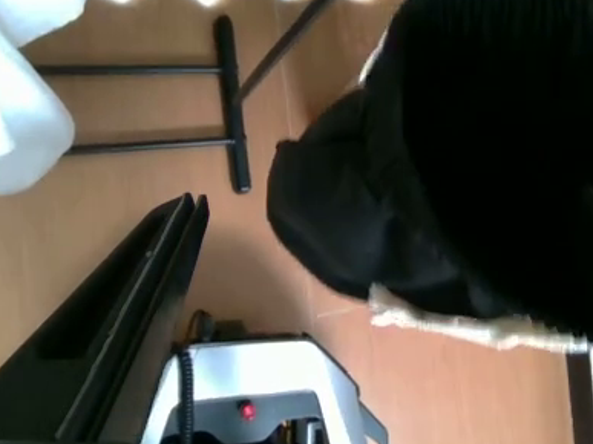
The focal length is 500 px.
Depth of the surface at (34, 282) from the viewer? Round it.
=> 109 centimeters
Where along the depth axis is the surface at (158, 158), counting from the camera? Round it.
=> 116 centimeters
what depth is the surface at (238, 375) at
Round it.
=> 93 centimeters
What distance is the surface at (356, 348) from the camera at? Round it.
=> 129 centimeters
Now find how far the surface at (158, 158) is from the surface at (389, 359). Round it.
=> 78 centimeters
